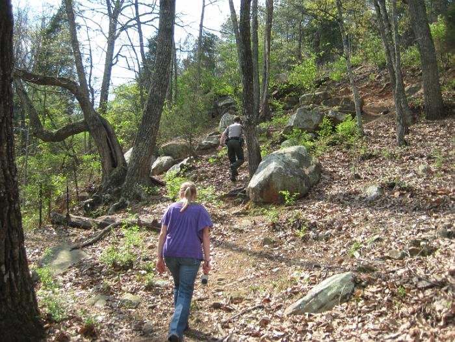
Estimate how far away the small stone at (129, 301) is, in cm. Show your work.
Edges: (119, 300), (141, 300)
Actual span ≈ 31.1 cm
Span in pixels = 141 - 119 = 22 px
Focal length ≈ 370 px
Distance from the camera = focal length · actual span / span in pixels = 370 · 31.1 / 22 = 523.0 cm
